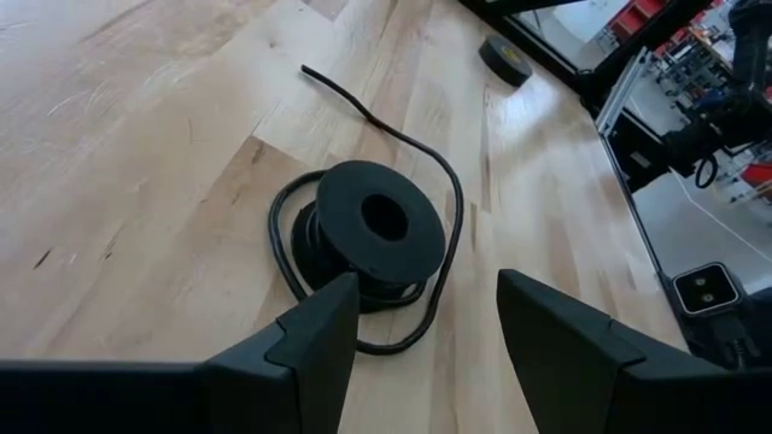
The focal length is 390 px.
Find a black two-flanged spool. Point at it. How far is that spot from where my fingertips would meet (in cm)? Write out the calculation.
Where the fingertips would meet: pixel (424, 288), depth ≈ 11.0 cm
Black two-flanged spool: pixel (368, 233), depth ≈ 17.0 cm
Ahead = object depth - fingertip depth = 17.0 - 11.0 = 6.0 cm
Right of the fingertips ≈ -1.9 cm
Down from the fingertips ≈ -1.3 cm
Distance = √(ahead² + right² + down²) = √(6.0² + (-1.9)² + (-1.3)²) = 6.4 cm
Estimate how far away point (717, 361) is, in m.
0.332
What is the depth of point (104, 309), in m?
0.132
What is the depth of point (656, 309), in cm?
35.5
